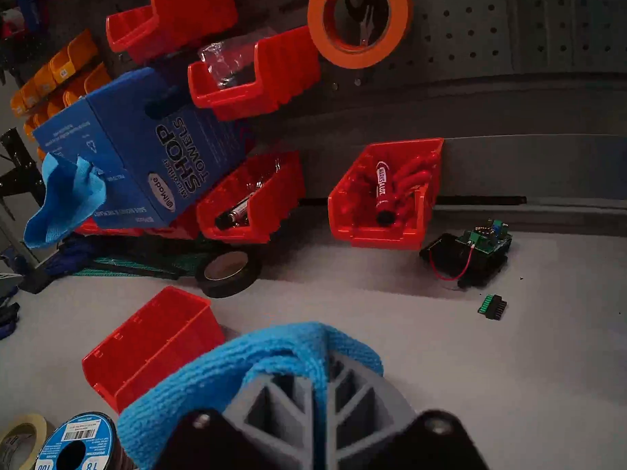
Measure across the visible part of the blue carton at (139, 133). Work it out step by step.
Real size ≈ 17.8 cm
Edge pixels: (104, 85), (191, 203)
Size in the image = √((191 − 104)² + (203 − 85)²) = 147 px
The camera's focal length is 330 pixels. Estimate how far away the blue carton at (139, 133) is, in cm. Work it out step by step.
Distance = focal length × real size ÷ size in the image = 330 × 17.8 ÷ 147 = 40.0 cm
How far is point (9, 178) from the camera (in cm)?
69.1
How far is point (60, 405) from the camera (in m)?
0.421
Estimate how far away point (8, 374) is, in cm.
50.8
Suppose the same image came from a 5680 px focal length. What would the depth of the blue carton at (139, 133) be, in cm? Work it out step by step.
Distance = focal length × real size ÷ size in the image = 5680 × 17.8 ÷ 147 = 687.8 cm
